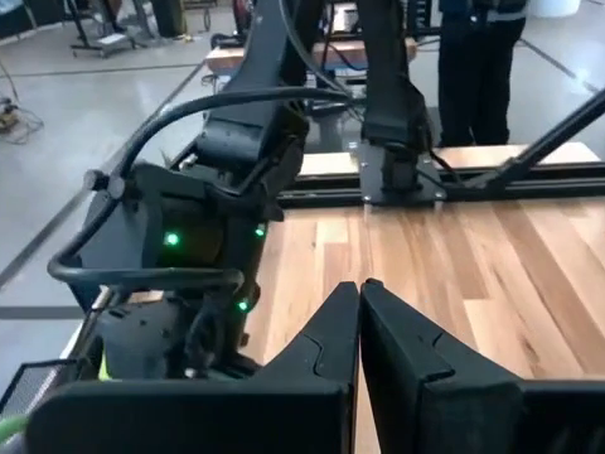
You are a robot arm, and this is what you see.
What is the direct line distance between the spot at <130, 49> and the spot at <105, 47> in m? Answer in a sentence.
The distance is about 0.31 m.
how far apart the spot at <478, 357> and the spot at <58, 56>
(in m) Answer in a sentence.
It's about 6.44 m.
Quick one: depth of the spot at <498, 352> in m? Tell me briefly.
Maybe 0.40 m.
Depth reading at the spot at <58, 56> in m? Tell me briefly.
Estimated at 5.29 m.
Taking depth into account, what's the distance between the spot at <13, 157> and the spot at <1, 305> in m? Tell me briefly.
~1.71 m
